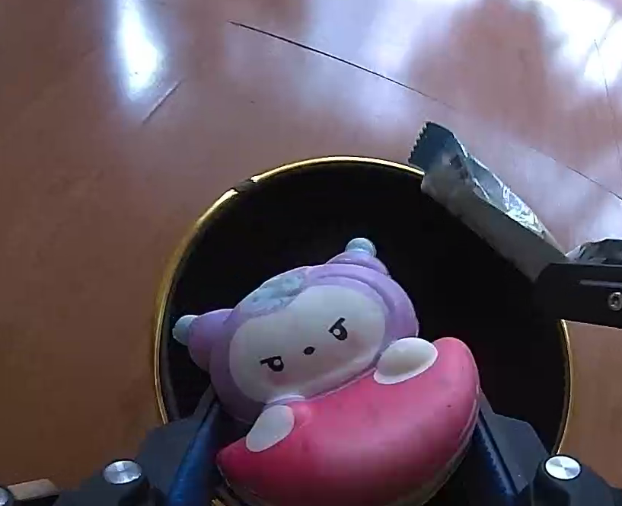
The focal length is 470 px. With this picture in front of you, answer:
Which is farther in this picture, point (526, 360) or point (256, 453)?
point (526, 360)

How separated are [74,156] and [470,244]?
1.701ft

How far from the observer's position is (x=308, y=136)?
2.162 feet

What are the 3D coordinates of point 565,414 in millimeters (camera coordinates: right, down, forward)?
(152, 97, 239)

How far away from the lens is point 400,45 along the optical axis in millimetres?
840

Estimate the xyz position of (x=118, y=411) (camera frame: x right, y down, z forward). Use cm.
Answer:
(-19.5, 15.6, 42.3)

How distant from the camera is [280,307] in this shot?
10.2 cm

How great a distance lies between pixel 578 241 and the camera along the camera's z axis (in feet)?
2.172

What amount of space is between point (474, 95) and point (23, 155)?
765mm

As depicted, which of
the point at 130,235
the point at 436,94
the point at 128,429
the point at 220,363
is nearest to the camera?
the point at 220,363

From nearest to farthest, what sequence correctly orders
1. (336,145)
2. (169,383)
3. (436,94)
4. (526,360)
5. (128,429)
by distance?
1. (169,383)
2. (526,360)
3. (128,429)
4. (336,145)
5. (436,94)

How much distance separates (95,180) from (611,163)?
93.0cm

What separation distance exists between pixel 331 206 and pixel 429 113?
0.510 m

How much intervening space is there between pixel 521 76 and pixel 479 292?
76.9 centimetres

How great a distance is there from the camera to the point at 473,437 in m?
0.089

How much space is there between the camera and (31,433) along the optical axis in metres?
0.389

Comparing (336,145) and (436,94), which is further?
(436,94)

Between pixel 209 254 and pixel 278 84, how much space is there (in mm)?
521

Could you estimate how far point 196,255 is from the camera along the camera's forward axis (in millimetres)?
251

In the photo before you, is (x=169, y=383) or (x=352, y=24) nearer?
(x=169, y=383)

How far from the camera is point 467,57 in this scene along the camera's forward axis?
87.4 centimetres

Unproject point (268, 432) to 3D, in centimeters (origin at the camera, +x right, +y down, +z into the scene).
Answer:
(-0.9, 3.5, 8.6)

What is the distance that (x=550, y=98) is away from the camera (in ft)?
2.862
